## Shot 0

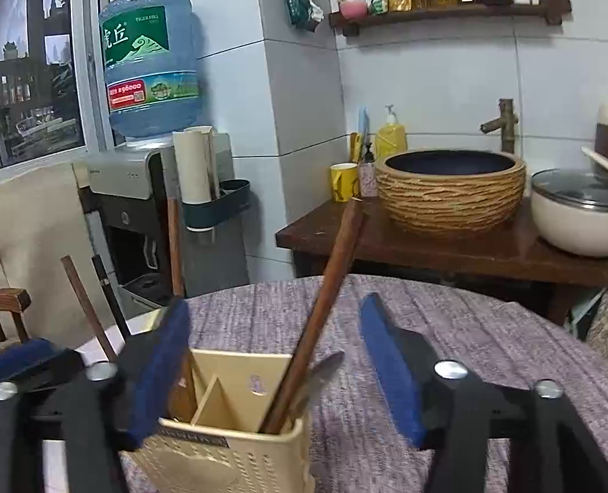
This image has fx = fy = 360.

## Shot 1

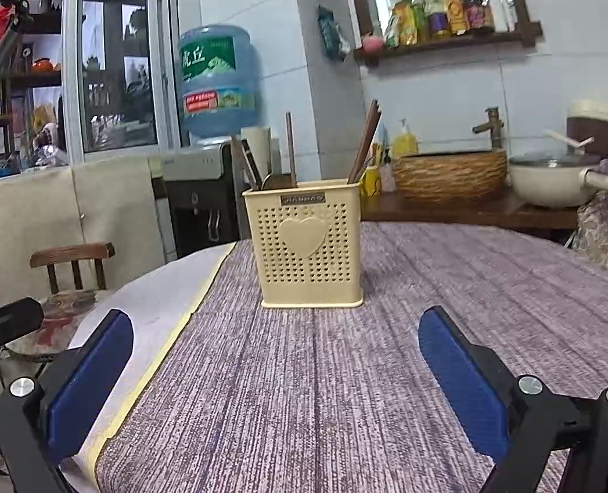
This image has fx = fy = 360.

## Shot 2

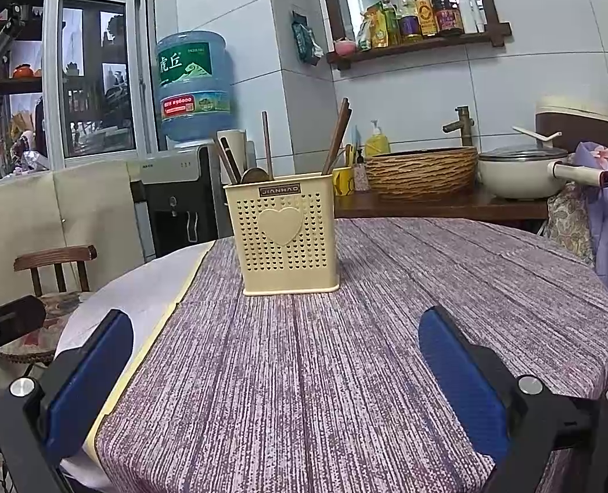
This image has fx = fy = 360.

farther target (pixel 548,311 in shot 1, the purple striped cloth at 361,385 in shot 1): pixel 548,311 in shot 1
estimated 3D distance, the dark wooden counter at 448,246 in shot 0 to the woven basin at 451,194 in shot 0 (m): 0.11
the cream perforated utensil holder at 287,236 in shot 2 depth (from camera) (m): 0.46
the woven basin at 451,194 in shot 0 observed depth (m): 0.66
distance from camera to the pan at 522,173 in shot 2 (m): 0.77
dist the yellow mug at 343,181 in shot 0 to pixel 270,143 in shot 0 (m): 0.28
